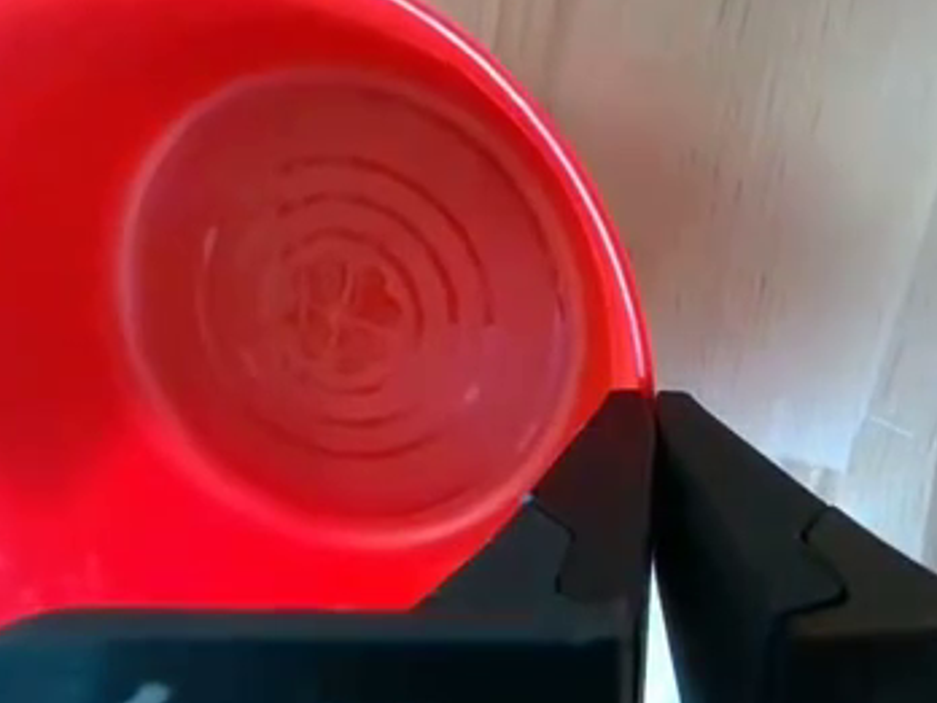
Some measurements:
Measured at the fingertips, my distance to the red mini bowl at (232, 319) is 3.4 inches.
